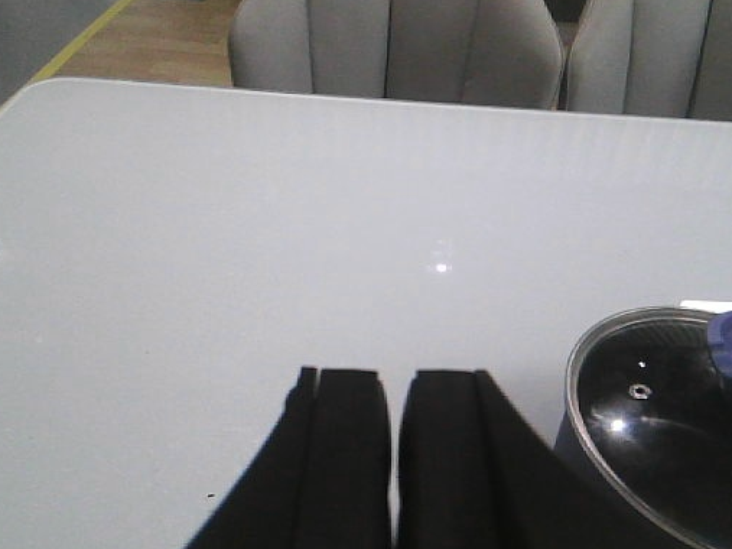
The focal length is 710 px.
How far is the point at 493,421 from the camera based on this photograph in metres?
0.10

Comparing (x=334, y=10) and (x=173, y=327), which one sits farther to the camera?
(x=334, y=10)

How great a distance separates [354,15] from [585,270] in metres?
0.63

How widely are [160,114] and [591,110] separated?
0.63m

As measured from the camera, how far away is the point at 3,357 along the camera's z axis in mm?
490

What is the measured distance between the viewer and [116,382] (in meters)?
0.48

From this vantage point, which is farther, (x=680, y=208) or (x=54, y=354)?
(x=680, y=208)

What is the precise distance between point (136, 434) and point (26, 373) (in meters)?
0.09

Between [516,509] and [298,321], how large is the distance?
0.46m

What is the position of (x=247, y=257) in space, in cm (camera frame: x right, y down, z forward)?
(-9.8, -1.4, 59.2)

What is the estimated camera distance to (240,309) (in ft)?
1.77

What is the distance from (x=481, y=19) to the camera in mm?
1043

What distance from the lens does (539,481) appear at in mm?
85

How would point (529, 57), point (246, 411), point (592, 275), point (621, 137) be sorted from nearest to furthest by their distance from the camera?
point (246, 411) → point (592, 275) → point (621, 137) → point (529, 57)

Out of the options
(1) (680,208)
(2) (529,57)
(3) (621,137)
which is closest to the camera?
(1) (680,208)

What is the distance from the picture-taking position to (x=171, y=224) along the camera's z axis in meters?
0.62

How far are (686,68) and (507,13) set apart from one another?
320 mm

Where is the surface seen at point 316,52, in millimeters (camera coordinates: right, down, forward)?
(-73, -333, 1066)

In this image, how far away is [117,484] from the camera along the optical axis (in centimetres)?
41.6

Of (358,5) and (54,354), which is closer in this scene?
(54,354)

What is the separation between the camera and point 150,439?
1.449ft

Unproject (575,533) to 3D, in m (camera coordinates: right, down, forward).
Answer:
(0.022, 0.027, 0.076)

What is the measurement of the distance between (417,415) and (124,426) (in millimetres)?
386
